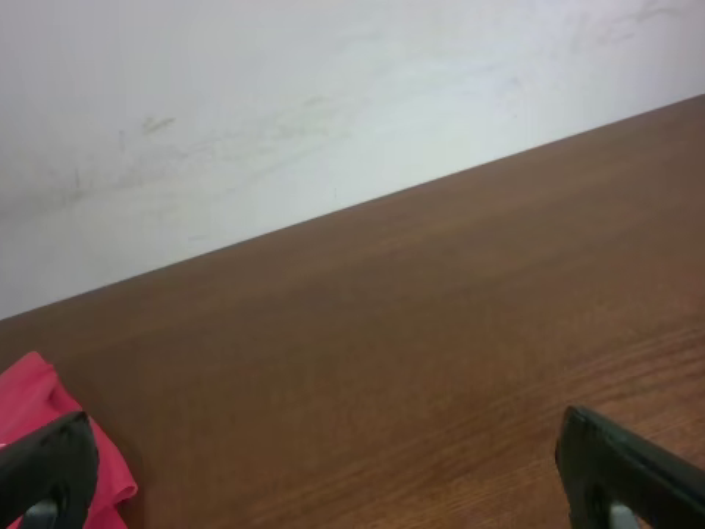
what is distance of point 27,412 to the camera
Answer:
34.3 centimetres
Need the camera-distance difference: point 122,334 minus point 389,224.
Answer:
-9.1 centimetres
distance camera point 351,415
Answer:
32.9 centimetres
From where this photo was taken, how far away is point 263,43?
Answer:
53.4 centimetres
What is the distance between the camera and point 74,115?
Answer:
50.7 centimetres
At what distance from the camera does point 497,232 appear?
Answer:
50.4 centimetres
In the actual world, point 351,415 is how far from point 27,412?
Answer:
24.4 centimetres
